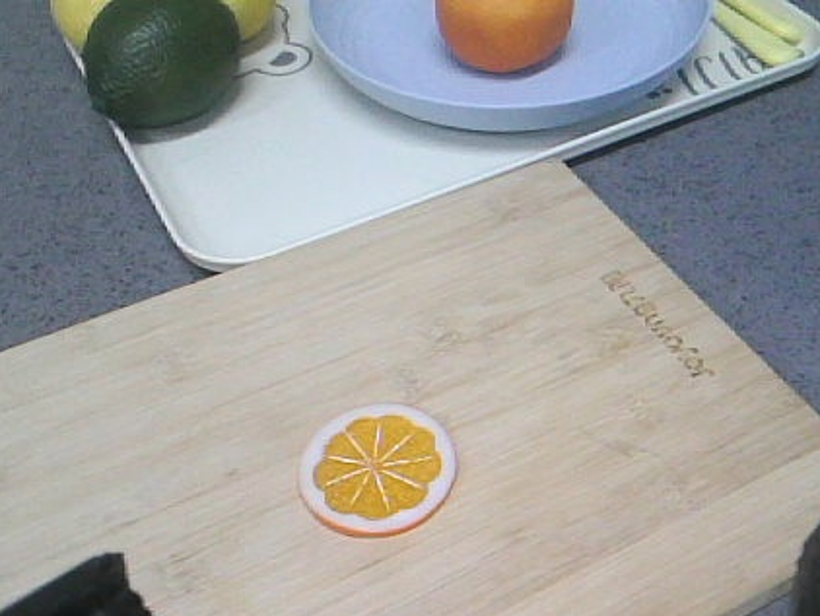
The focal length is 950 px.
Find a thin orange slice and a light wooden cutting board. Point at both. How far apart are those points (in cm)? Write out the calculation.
Thin orange slice: pixel (379, 465), depth ≈ 34.9 cm
Light wooden cutting board: pixel (646, 477), depth ≈ 34.8 cm
Gap in the image plane ≈ 9.8 cm
Depth gap = 34.9 − 34.8 = 0.1 cm
Total distance = √(gap in the image plane² + depth gap²) = √(9.8² + 0.1²) = 9.8 cm
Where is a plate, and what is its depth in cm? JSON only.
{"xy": [383, 43], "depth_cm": 56.5}
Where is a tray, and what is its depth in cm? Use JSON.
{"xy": [302, 160], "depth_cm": 49.4}
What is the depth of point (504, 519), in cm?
33.8
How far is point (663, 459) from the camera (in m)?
0.35
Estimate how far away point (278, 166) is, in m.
0.49
